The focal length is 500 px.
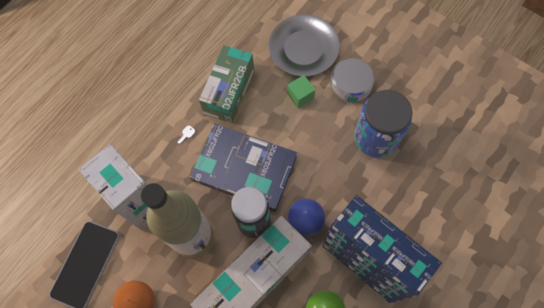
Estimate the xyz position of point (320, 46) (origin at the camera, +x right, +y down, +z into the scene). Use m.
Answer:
(0.101, -0.224, 1.045)

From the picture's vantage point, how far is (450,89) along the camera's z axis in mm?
1009

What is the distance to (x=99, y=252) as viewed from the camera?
90.7 centimetres

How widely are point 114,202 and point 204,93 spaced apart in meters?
0.28

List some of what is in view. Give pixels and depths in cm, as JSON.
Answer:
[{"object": "book", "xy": [243, 164], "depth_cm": 94.1}, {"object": "jar", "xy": [383, 123], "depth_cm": 85.1}, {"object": "plate", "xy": [304, 45], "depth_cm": 104.7}]

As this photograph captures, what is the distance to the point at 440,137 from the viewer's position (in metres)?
0.97

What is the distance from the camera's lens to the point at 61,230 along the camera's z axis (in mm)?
1672

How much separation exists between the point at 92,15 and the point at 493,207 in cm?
164.5

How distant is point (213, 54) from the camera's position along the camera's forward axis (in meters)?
1.89

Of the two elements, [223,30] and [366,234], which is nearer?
[366,234]

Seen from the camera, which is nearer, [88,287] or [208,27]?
[88,287]

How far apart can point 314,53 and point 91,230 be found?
21.97 inches

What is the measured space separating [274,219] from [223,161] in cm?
14.4

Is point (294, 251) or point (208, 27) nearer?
point (294, 251)

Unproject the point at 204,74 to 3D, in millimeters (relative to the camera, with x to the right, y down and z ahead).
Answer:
(-248, -296, 1857)

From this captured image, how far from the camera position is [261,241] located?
84.5cm

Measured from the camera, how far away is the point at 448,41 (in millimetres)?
1046

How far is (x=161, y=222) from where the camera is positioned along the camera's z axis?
0.70 m
